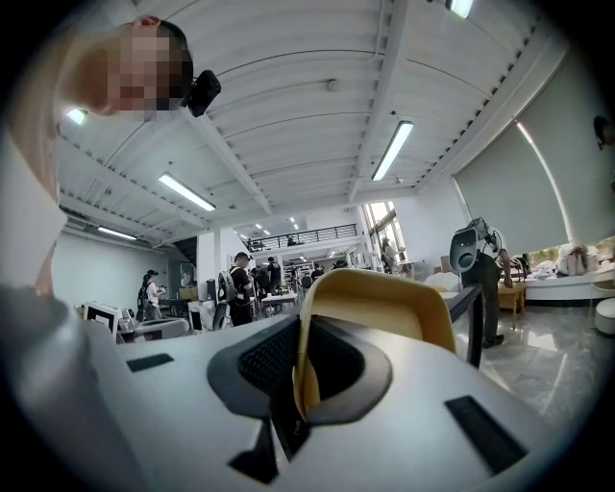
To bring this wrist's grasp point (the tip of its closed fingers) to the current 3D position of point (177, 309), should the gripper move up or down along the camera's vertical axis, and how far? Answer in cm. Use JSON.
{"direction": "down", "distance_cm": 177.0}

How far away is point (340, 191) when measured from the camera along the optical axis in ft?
10.503

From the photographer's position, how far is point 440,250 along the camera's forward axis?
107.22 inches

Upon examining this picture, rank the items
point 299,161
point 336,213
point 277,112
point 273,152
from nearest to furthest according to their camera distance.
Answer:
point 277,112 → point 273,152 → point 299,161 → point 336,213

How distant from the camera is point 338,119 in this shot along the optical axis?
144.3cm

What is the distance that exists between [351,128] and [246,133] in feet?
4.431

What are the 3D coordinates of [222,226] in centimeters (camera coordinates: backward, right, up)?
(-351.3, -223.6, 49.4)

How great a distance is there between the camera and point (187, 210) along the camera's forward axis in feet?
9.413

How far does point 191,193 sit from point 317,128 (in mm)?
2109

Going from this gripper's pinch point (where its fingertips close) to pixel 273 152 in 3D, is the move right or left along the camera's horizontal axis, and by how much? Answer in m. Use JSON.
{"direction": "left", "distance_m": 0.477}

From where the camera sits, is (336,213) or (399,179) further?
(336,213)

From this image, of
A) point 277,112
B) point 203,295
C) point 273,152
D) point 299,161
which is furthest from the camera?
point 203,295

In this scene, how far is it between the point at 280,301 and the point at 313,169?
8.451 feet

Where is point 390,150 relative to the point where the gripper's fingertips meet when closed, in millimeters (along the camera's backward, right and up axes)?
(-1436, 1101, 1290)

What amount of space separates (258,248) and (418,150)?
4965mm

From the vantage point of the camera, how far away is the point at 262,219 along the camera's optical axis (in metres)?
3.466

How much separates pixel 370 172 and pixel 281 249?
3439 millimetres

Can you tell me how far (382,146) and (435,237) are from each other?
2.510m

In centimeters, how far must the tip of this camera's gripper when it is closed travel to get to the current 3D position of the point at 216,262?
402.4

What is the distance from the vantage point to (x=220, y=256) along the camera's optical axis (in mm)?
3405

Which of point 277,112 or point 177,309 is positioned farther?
point 177,309

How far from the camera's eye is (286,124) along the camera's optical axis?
145.2cm

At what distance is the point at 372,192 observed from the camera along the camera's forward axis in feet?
10.781

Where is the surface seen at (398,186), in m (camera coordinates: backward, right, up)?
(-3.206, 2.336, 1.485)

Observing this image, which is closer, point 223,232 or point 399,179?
point 399,179

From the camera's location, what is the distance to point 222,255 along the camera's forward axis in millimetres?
3487

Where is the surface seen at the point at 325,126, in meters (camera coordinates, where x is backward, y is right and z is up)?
(-1.538, 0.234, 1.511)
